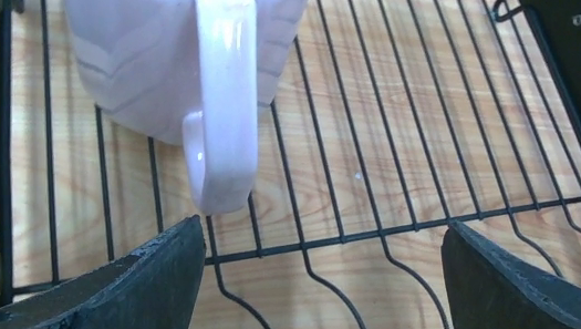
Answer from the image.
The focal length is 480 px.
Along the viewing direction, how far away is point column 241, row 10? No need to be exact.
Roughly 13 cm from the viewpoint.

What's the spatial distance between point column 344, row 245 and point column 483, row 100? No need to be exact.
Just about 13 cm.

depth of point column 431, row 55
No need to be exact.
I'd estimate 28 cm.

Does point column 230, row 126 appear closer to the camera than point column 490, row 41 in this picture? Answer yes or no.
yes

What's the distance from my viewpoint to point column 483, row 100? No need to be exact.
It's roughly 28 cm from the lens.

